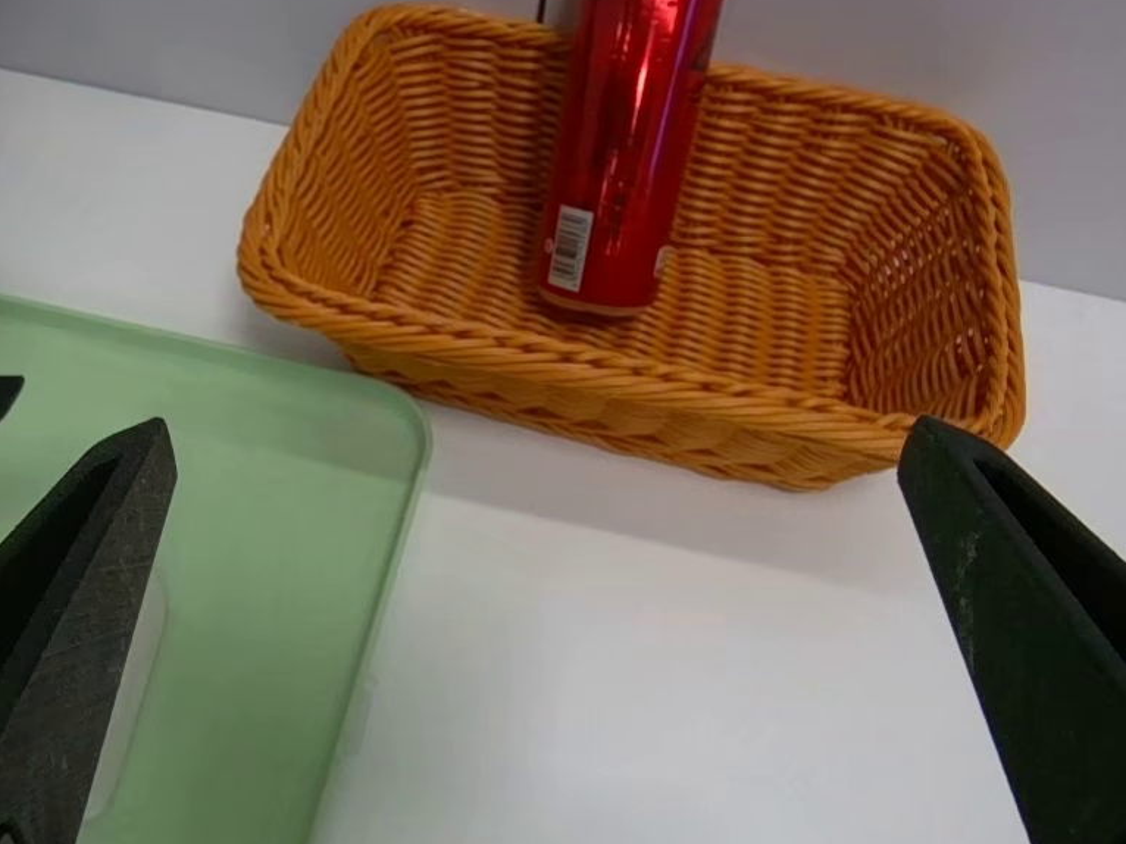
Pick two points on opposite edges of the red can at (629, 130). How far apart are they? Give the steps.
True span ~ 5.4 cm
Edges: (562, 118), (689, 141)
Span in the image = sqrt((689 - 562)**2 + (141 - 118)**2) = 129 px
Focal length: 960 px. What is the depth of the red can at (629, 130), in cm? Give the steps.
Distance = focal length * true span / span in the image = 960 * 5.4 / 129 = 40.2 cm
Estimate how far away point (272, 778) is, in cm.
34.1
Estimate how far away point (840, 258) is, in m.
0.47
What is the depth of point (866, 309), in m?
0.45
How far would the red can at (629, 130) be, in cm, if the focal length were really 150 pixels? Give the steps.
Distance = focal length * true span / span in the image = 150 * 5.4 / 129 = 6.3 cm
